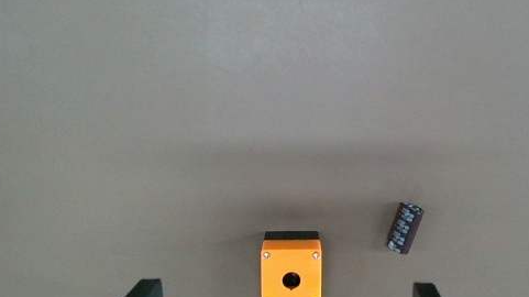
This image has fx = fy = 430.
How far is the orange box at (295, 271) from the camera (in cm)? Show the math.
Physical size ≈ 7.2 cm
Edges: (261, 271), (321, 271)
Size in pixels = 321 - 261 = 60 px
Depth = focal length · physical size / size in pixels = 430 · 7.2 / 60 = 51.6 cm
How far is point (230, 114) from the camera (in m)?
0.54
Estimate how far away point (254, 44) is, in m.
0.53
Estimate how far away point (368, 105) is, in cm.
54.3
